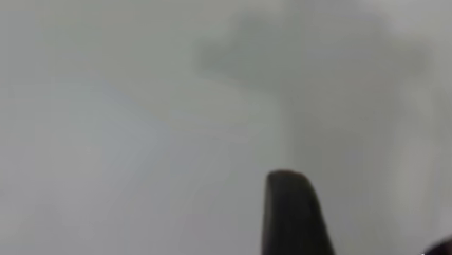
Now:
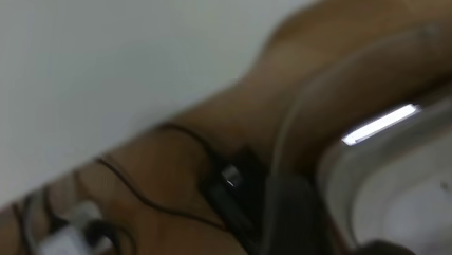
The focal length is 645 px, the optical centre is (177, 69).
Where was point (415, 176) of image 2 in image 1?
out of view
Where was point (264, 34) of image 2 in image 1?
out of view
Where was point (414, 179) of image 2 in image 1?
out of view
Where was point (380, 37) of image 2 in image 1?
out of view
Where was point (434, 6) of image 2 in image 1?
out of view
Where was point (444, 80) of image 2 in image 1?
out of view
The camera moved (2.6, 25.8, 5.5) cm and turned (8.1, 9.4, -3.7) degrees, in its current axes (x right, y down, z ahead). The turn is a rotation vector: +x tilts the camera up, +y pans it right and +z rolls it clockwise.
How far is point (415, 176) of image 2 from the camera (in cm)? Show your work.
In image 1: out of view, so can't triangulate
Depth by eye ≈ 77.1 cm
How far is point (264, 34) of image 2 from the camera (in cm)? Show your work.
In image 1: out of view, so can't triangulate
Depth by eye ≈ 45.7 cm
